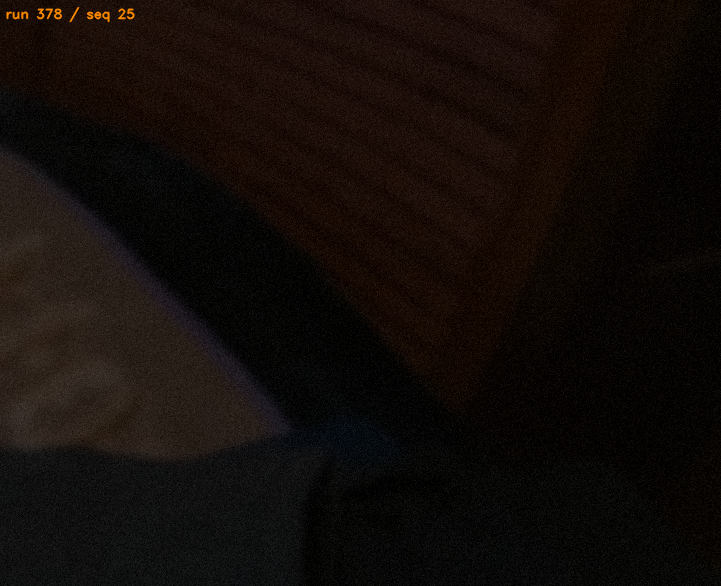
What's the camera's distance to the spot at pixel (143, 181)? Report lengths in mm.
483
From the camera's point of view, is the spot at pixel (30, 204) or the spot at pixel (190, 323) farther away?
spot at pixel (30, 204)
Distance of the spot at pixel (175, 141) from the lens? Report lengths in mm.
604
